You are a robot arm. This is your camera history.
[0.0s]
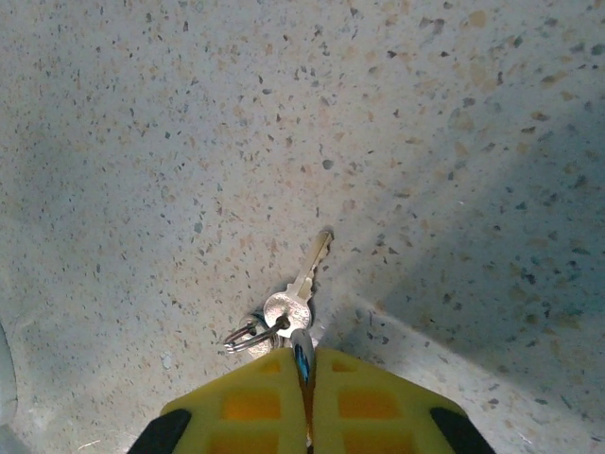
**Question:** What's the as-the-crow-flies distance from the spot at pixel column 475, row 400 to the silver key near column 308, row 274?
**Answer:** Around 5.7 cm

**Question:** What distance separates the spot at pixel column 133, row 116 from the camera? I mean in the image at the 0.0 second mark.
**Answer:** Around 15.8 cm

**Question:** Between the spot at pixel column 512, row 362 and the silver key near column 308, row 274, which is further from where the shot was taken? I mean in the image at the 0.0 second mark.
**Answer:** The silver key near column 308, row 274

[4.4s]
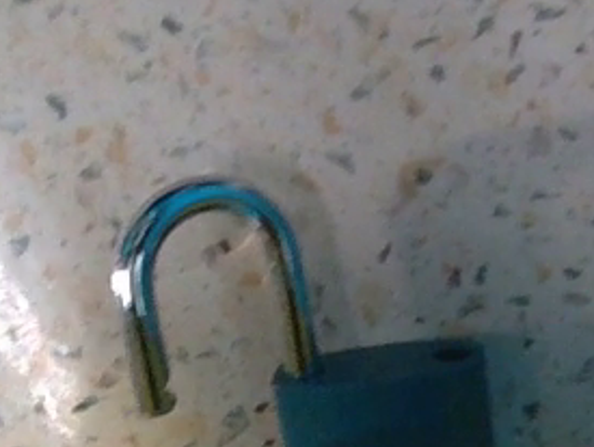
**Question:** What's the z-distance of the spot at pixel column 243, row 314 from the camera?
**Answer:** Around 10.3 cm

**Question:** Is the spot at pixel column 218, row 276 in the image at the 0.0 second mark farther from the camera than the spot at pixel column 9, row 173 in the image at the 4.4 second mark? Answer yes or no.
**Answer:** Yes

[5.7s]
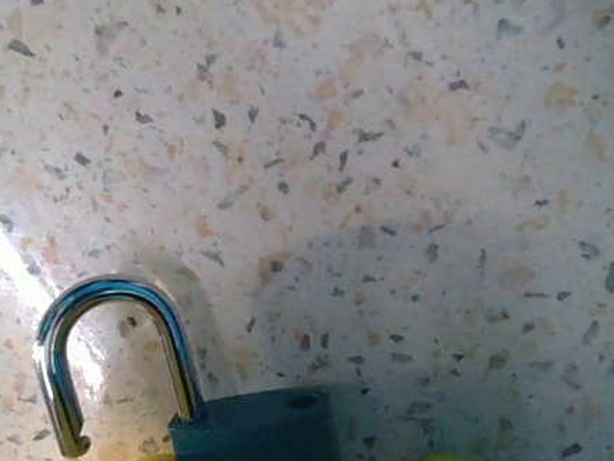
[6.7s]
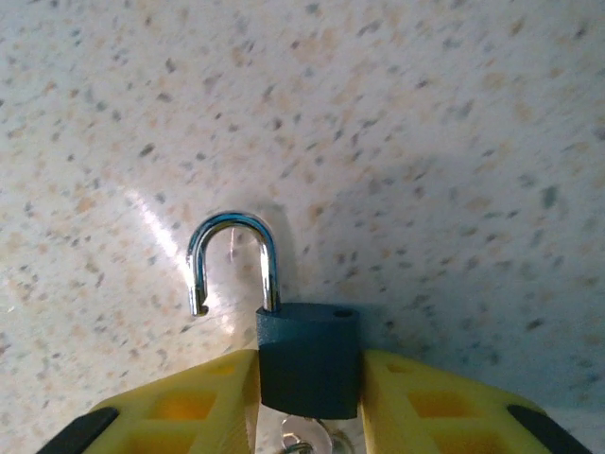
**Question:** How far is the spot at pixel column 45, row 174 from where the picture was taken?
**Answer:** Around 10.2 cm

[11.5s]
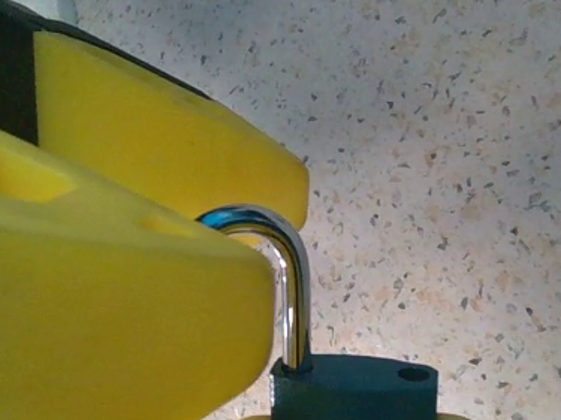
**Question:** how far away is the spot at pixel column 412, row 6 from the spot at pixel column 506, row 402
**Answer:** Around 11.8 cm

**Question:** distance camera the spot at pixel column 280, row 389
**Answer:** Around 8.4 cm

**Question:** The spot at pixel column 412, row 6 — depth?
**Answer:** Around 17.7 cm

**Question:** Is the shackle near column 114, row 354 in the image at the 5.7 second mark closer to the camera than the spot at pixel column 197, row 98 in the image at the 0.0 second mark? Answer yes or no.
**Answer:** Yes

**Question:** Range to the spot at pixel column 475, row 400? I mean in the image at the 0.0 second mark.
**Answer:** Around 9.6 cm

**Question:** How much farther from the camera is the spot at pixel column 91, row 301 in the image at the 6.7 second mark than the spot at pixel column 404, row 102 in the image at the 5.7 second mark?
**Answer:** 2.4 cm

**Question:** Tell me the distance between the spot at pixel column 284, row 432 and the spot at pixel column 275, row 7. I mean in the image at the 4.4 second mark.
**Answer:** Around 4.8 cm

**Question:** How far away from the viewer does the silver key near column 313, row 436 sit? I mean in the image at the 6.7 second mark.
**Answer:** Around 9.7 cm

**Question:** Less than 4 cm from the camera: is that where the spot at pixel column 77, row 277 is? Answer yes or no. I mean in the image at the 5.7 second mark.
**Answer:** No

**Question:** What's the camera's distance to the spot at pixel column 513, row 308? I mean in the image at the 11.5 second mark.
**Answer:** Around 14.1 cm

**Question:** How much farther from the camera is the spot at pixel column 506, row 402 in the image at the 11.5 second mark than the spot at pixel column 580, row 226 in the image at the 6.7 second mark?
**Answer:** 5.8 cm

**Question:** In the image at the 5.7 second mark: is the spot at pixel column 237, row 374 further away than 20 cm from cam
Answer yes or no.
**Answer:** No

